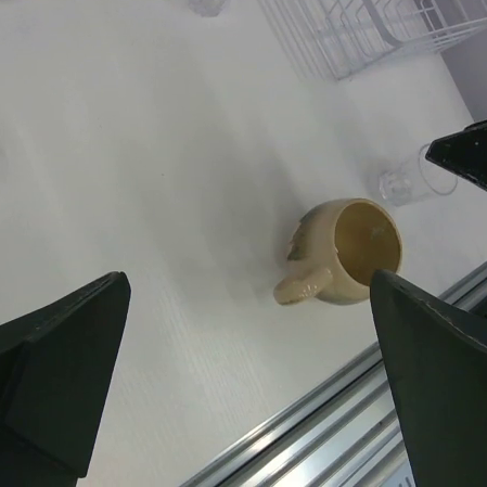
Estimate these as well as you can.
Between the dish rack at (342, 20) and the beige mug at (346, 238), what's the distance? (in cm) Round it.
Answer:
Approx. 33cm
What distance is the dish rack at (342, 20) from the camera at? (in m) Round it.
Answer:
Approx. 0.58m
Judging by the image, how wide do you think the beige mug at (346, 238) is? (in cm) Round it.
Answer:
Approx. 11cm
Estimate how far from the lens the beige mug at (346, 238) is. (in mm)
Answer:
Approx. 438mm
